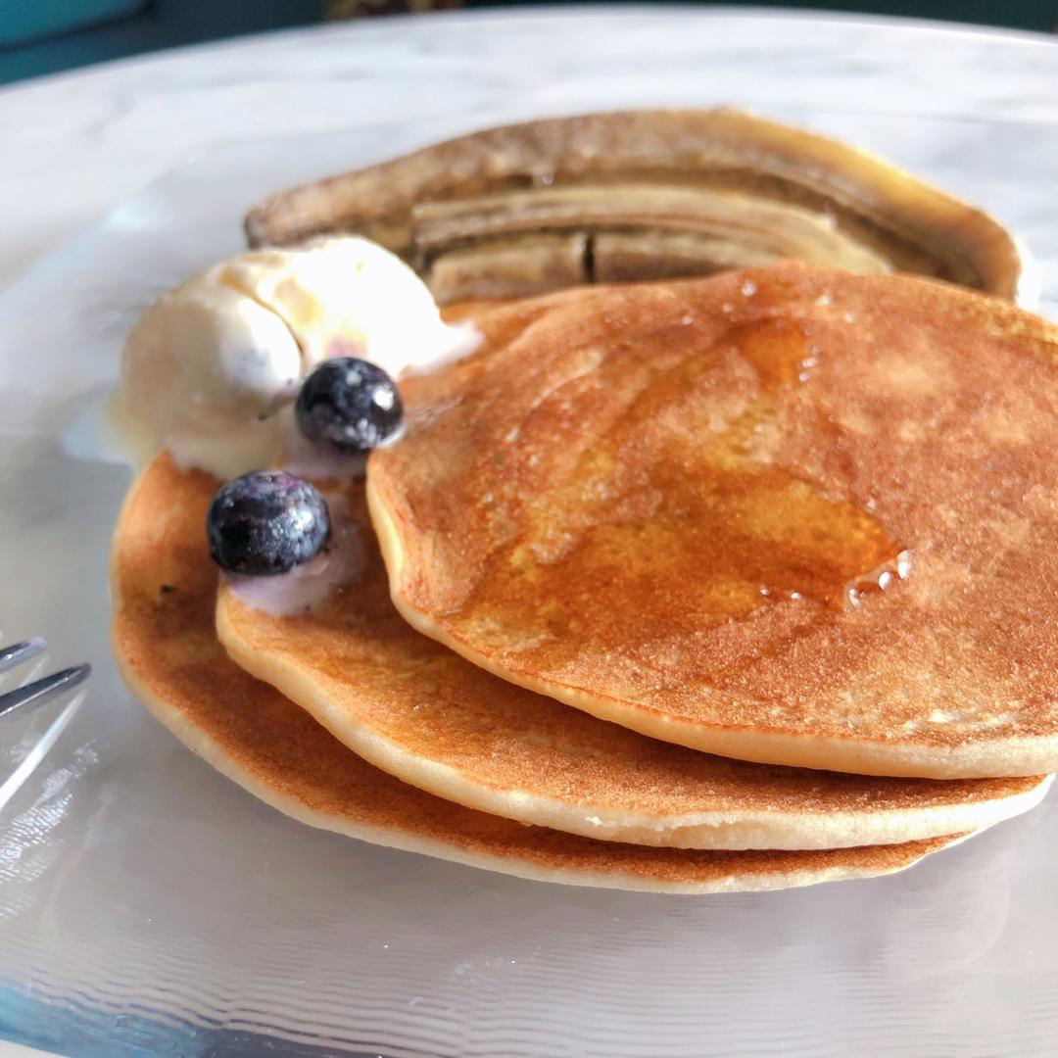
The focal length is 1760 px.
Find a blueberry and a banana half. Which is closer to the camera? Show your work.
Blueberry: at (265, 524), depth: about 21.2 cm
Banana half: at (643, 210), depth: about 29.2 cm
Comparison: 21.2 < 29.2
Closer: blueberry
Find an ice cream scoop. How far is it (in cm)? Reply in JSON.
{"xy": [271, 345], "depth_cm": 25.0}
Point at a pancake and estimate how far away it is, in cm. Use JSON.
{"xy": [334, 772], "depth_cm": 19.6}
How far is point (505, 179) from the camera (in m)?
0.296
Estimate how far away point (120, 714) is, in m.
0.214
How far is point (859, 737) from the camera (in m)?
0.182
